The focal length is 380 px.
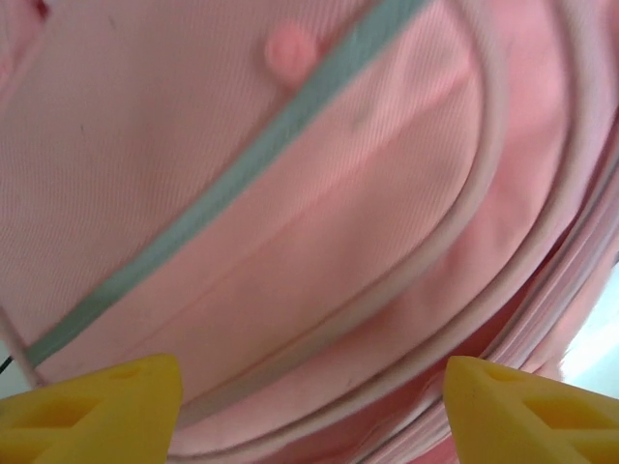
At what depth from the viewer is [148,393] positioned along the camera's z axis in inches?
3.08

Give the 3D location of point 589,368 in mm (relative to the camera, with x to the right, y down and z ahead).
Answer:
(136, 65, 183)

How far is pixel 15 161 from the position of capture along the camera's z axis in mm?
143

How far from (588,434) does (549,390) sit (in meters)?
0.01

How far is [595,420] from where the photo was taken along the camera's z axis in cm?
6.5

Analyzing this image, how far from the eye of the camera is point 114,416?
6.6 cm

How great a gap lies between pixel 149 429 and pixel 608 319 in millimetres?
203

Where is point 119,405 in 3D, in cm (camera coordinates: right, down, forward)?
(-3.4, 3.1, 6.8)

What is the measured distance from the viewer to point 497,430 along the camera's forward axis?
69 mm

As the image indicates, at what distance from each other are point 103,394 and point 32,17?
0.14 meters

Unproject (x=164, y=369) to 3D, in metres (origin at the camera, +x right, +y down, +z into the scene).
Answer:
(-0.032, 0.031, 0.087)

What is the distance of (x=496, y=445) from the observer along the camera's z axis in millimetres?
69

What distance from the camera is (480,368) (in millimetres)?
82

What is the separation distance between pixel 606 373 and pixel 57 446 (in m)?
0.22

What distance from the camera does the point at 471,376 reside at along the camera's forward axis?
8.0 cm

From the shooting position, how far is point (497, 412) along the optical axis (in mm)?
69
